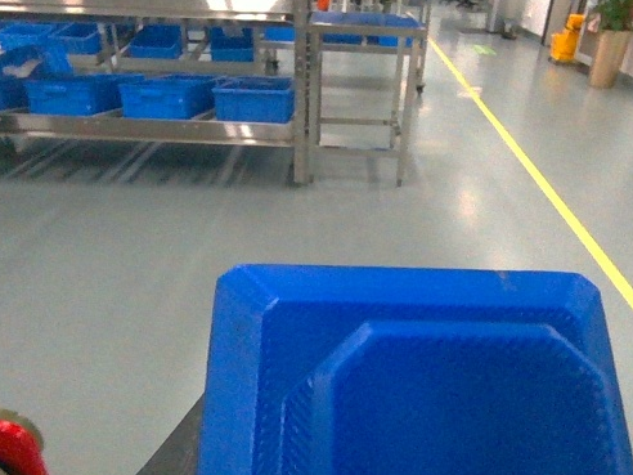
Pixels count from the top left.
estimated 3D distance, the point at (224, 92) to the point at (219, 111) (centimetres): 9
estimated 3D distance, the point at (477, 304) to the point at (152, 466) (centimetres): 5
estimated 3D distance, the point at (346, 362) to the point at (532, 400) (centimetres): 2
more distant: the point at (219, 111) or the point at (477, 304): point at (219, 111)
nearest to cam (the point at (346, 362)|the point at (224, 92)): point at (346, 362)
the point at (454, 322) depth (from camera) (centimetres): 6
